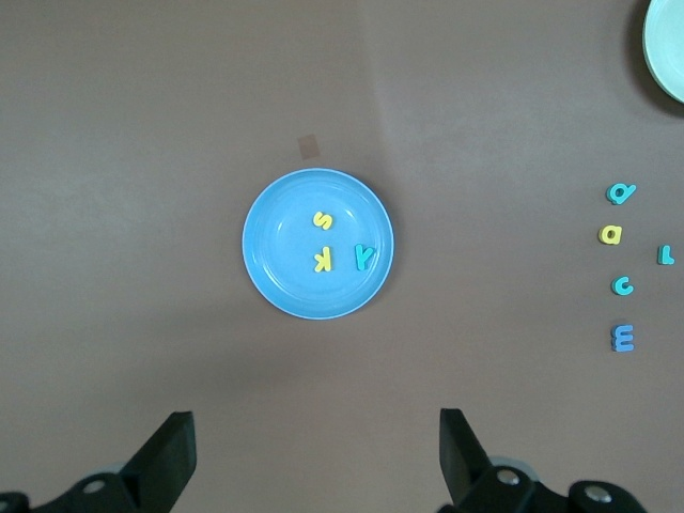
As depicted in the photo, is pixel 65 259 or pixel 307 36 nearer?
pixel 307 36

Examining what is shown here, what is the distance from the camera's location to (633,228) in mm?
548

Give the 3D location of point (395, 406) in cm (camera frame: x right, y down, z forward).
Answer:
(7.2, 20.6, 58.6)

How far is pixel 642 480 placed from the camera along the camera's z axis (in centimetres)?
58.6

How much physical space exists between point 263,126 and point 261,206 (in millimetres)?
108

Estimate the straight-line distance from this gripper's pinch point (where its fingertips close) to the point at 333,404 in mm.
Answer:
447

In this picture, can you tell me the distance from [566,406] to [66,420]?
0.723 meters

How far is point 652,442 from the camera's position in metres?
0.579

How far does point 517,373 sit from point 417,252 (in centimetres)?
22.1

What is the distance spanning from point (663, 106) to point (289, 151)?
19.22 inches

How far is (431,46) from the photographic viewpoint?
53.1cm

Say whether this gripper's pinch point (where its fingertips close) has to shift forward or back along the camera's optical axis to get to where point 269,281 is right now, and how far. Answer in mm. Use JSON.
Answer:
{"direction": "forward", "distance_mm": 396}

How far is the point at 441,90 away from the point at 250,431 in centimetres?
54.1

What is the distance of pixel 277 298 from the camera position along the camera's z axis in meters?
0.559

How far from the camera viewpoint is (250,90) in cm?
54.4

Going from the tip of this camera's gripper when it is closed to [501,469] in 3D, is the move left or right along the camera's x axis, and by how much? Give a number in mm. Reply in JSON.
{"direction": "right", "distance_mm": 51}

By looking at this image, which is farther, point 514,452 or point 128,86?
point 514,452

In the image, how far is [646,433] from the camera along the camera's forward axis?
1.896ft

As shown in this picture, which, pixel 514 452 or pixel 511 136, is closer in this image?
pixel 511 136

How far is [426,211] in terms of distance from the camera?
554 millimetres

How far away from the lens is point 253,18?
53.4 centimetres

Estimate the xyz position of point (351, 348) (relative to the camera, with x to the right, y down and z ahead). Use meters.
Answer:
(0.008, 0.122, 0.579)

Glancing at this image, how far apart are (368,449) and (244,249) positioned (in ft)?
1.099

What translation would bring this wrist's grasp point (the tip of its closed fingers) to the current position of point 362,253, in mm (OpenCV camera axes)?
(34, -72, 392)

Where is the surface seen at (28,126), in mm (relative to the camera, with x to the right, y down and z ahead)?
(-431, -183, 559)
